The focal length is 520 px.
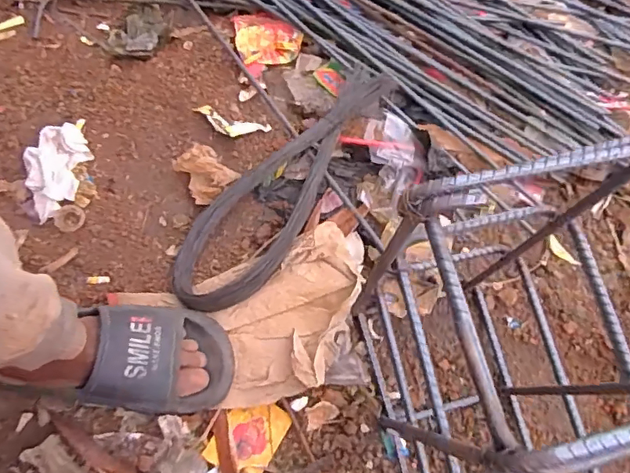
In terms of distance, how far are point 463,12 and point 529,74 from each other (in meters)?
0.139

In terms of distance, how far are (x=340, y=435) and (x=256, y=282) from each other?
0.670ft

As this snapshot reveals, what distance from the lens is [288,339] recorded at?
2.036ft

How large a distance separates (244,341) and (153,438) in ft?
0.474

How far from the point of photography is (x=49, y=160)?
2.335 ft

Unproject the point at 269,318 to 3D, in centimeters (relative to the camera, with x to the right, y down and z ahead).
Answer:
(-5.5, 9.9, 63.7)

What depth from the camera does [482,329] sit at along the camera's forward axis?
2.156 feet

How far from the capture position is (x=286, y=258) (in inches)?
25.68

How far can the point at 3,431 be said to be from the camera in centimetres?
58.0

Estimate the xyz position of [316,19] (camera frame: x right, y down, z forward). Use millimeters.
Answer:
(3, -333, 806)

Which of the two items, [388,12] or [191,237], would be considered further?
[388,12]

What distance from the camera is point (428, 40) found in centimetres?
79.0

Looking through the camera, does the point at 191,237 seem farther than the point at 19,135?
No

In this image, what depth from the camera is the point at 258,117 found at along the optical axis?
76.0 centimetres

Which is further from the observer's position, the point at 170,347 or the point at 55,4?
the point at 55,4

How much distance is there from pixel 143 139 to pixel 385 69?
36.8 centimetres

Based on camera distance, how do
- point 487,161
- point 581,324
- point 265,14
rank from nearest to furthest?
point 581,324, point 487,161, point 265,14

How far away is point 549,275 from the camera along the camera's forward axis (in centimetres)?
68.2

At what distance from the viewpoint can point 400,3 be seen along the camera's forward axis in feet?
2.639

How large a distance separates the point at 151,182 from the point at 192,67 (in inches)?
7.68

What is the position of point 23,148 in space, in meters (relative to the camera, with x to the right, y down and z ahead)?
(-0.407, -0.123, 0.734)

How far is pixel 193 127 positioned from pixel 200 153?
0.230 ft

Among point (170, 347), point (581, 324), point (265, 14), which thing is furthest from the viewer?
point (265, 14)
